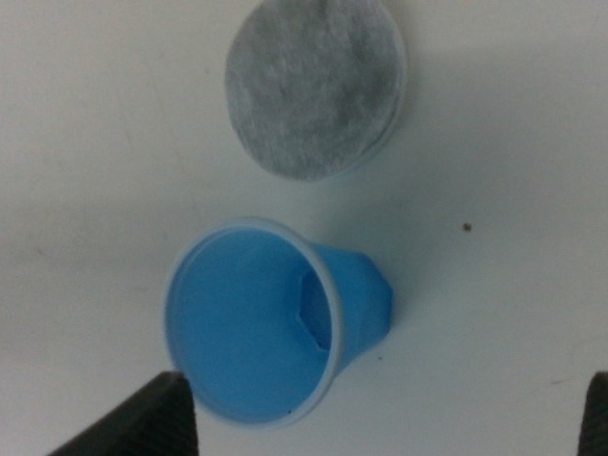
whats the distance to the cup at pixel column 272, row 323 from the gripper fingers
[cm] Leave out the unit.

14.3

